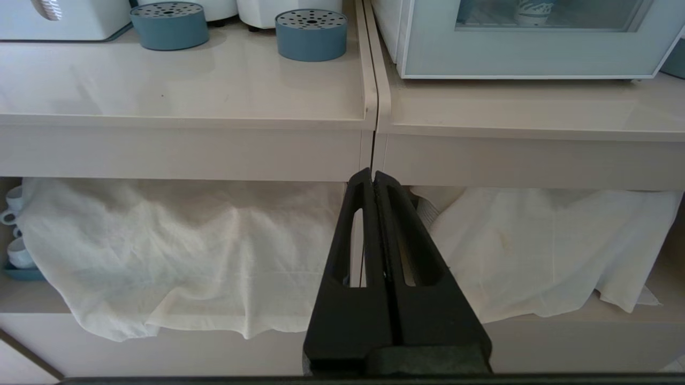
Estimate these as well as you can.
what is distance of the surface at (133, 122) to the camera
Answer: The surface at (133, 122) has a depth from the camera of 16.8in.
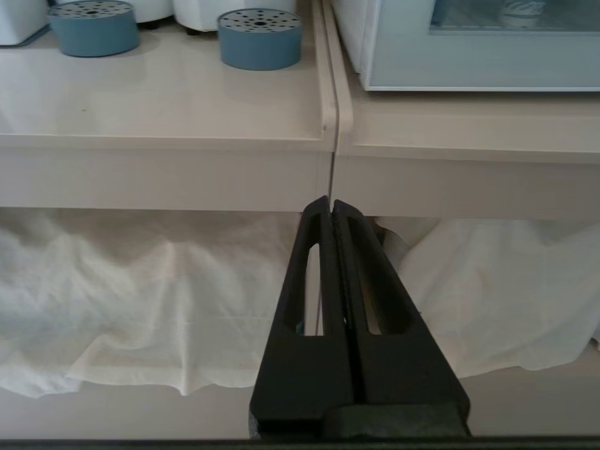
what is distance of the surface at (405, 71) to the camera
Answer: The surface at (405, 71) has a depth from the camera of 18.8in.
